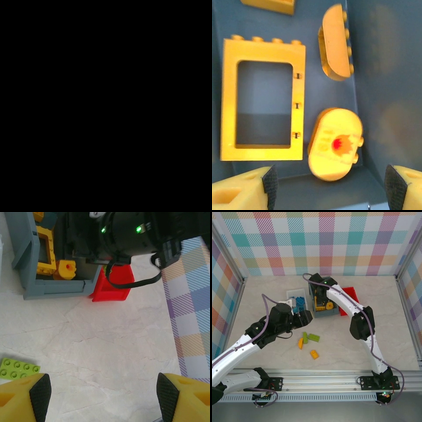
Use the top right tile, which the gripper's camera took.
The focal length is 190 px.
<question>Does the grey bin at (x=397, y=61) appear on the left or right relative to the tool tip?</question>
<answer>right</answer>
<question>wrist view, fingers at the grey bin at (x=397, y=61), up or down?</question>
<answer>up</answer>
